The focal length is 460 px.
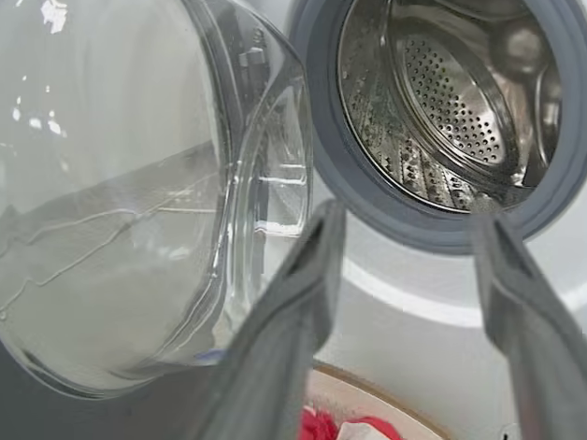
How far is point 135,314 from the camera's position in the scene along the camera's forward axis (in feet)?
1.04

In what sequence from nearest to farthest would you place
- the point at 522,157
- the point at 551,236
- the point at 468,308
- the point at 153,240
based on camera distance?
the point at 153,240, the point at 551,236, the point at 468,308, the point at 522,157

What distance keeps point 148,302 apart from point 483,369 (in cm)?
37.7

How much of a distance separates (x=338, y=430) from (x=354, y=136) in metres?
0.38

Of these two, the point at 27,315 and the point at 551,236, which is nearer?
the point at 27,315

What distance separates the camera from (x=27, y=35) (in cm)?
24.3

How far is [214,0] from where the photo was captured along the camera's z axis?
1.060ft

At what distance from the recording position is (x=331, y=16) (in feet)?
1.61

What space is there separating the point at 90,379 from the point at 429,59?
28.06 inches

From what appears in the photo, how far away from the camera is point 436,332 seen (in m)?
0.53

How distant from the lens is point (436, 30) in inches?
29.88

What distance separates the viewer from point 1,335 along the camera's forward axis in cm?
25.6

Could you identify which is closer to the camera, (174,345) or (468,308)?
(174,345)

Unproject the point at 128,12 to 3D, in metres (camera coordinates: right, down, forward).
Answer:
(-0.094, -0.120, 0.283)

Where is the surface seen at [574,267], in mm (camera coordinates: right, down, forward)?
(261, 47, 395)

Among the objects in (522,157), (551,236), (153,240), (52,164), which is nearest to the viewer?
(52,164)

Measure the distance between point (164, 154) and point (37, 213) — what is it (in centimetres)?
8.0

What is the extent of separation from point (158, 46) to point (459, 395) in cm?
50.4

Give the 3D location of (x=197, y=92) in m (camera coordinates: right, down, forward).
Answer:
(-0.063, -0.086, 0.324)

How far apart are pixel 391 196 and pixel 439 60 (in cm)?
35.7

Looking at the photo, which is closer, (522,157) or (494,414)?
(494,414)

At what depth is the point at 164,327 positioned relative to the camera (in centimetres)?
33.7

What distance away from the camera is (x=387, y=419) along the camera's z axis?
561mm
